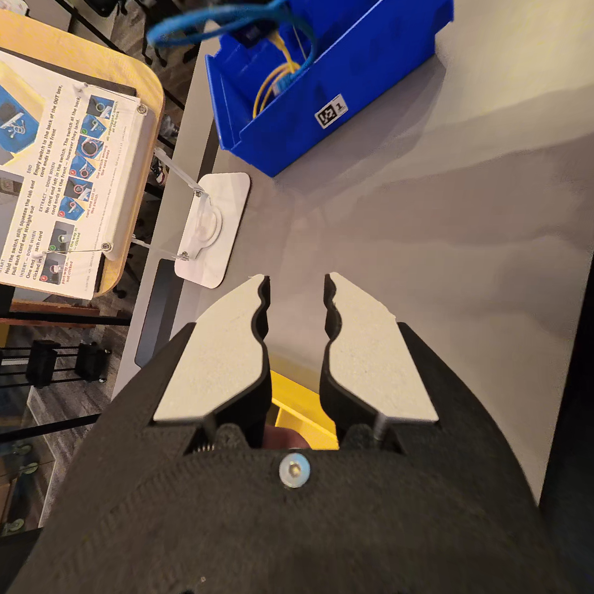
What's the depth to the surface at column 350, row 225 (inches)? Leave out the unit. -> 13
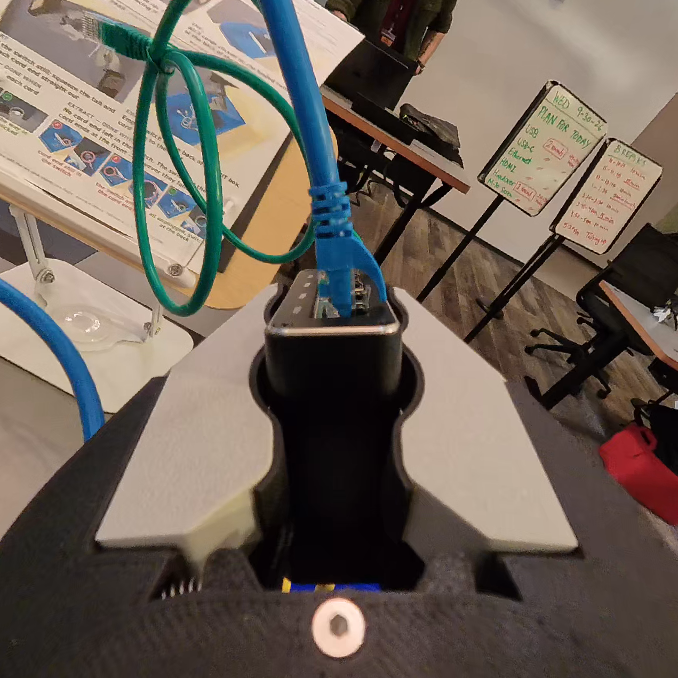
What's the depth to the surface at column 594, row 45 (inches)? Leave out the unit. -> 143
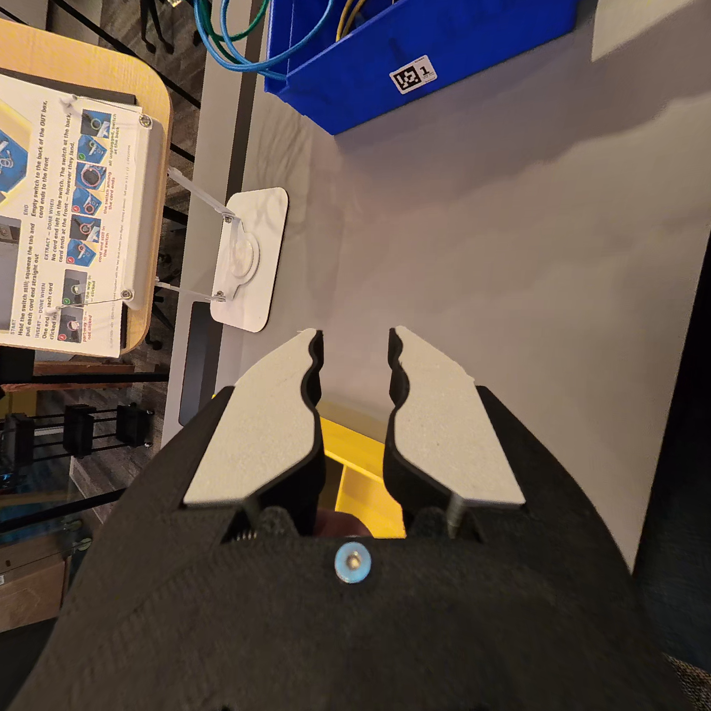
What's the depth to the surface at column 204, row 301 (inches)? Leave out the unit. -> 23
